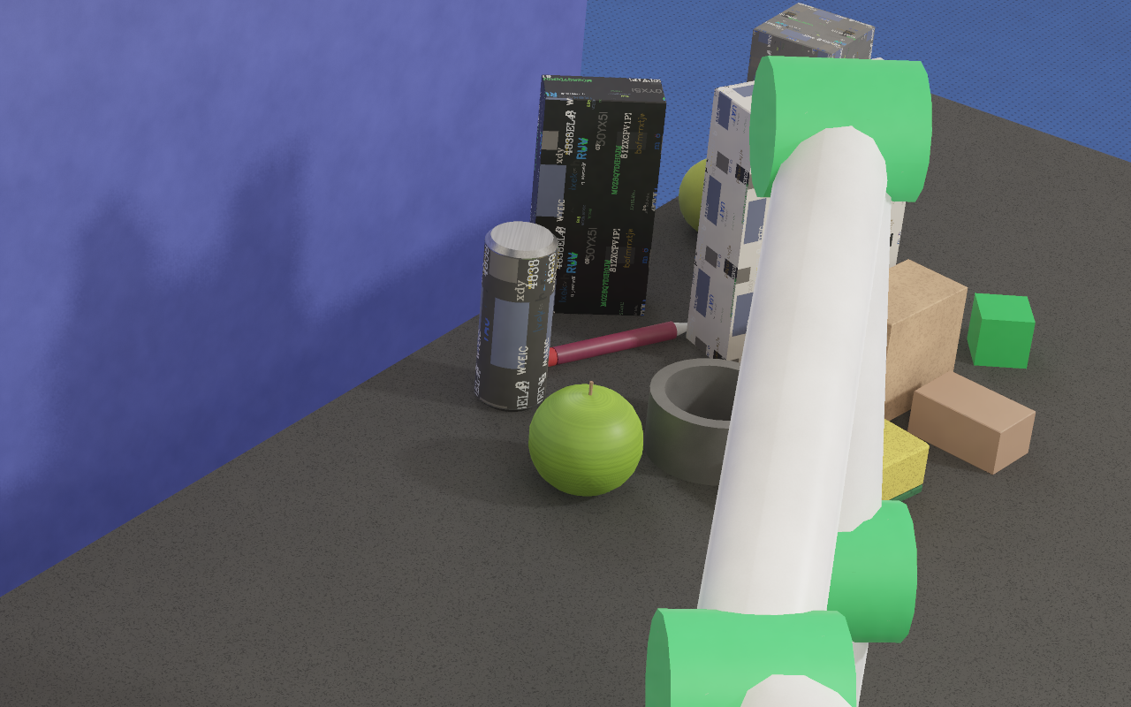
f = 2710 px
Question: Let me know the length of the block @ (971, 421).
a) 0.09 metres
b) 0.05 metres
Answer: a

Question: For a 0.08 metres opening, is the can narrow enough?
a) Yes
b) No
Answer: a

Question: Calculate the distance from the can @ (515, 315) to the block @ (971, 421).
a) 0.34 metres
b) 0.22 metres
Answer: a

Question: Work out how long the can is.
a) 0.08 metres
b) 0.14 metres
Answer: b

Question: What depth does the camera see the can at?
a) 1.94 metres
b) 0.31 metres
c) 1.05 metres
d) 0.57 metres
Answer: a

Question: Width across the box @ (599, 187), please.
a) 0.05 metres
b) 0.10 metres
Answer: b

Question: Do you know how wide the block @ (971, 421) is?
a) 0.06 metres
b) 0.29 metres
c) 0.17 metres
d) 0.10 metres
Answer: a

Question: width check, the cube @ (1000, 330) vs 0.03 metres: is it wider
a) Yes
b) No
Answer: a

